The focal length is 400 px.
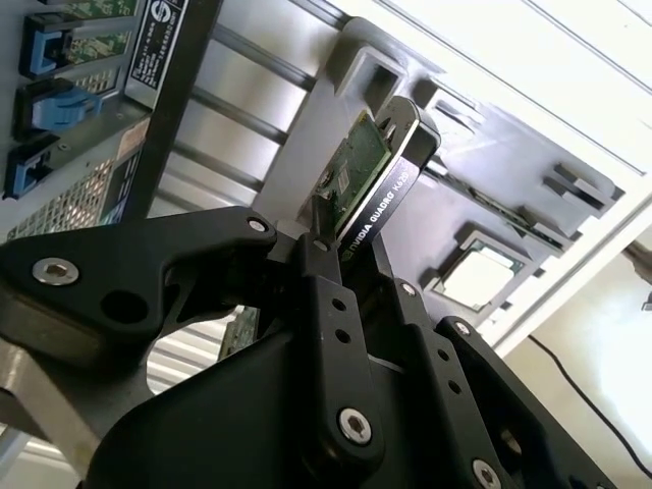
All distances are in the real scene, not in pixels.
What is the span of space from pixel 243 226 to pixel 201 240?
0.054 ft

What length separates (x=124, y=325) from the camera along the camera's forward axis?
0.207ft

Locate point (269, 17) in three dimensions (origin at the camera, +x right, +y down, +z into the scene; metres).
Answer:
(-0.032, -0.130, 0.230)

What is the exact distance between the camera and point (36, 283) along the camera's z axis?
0.061 meters

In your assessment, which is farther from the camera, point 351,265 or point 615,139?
point 615,139

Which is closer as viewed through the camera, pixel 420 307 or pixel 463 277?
pixel 420 307

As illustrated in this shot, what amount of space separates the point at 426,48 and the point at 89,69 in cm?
18.1

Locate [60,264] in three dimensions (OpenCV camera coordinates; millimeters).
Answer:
(-44, 3, 67)

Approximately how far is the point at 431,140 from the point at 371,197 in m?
0.025

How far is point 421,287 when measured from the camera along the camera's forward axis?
0.323 metres

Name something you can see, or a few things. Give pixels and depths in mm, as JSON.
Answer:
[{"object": "gpu", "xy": [359, 169], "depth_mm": 138}]

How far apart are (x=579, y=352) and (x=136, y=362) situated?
190.4 centimetres

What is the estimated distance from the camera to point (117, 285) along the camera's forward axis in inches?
2.69

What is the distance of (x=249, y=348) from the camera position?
7.8cm

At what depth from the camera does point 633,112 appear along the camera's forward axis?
25.8 cm

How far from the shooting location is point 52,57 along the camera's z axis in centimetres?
11.2

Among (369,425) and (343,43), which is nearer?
(369,425)

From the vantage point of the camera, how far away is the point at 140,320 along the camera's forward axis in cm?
6.7
